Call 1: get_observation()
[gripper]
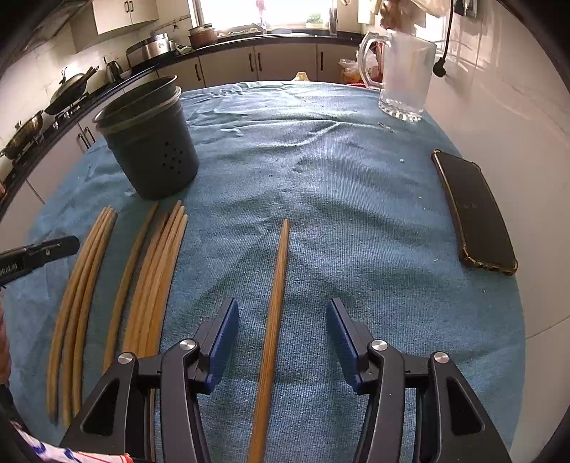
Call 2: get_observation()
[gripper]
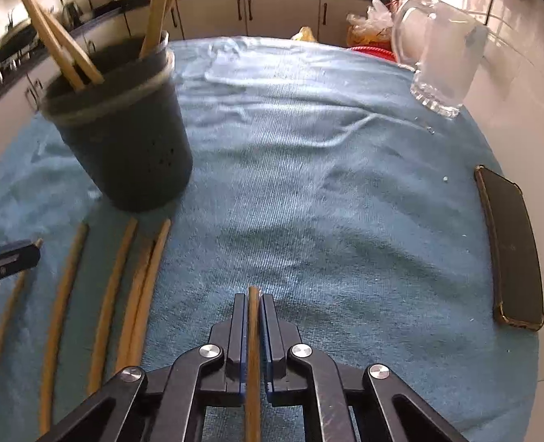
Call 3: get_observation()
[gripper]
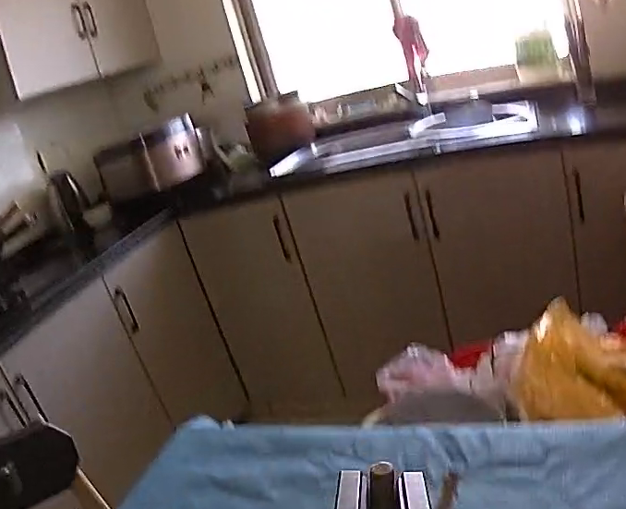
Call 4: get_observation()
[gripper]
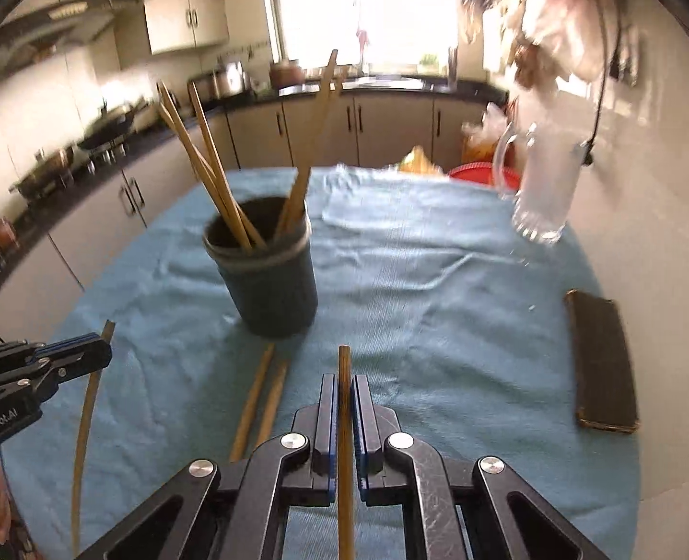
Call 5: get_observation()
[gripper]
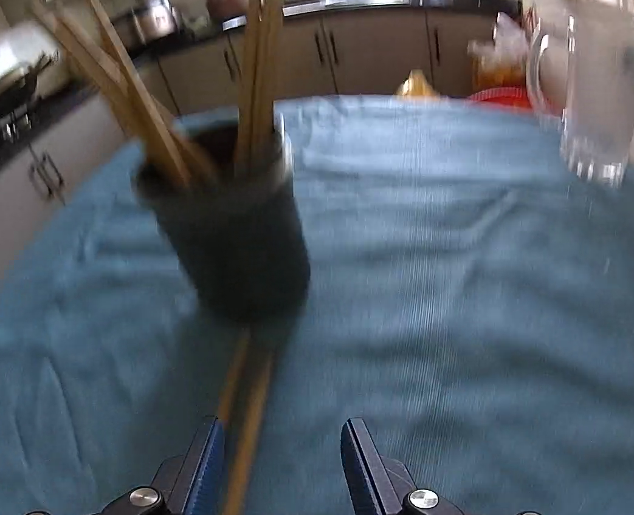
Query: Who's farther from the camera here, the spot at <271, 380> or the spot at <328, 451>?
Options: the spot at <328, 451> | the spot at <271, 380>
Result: the spot at <271, 380>
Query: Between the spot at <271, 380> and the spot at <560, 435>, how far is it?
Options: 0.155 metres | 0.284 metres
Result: 0.155 metres
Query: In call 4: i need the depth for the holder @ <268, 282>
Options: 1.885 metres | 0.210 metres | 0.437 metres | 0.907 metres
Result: 0.210 metres
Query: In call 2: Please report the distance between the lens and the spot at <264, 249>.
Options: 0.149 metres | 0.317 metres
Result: 0.149 metres
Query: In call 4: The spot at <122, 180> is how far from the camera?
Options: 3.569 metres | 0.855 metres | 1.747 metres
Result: 0.855 metres
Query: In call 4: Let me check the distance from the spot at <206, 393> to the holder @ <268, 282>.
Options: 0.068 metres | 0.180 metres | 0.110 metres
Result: 0.110 metres
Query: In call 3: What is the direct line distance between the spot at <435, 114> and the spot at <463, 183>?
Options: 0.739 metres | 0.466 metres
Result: 0.466 metres
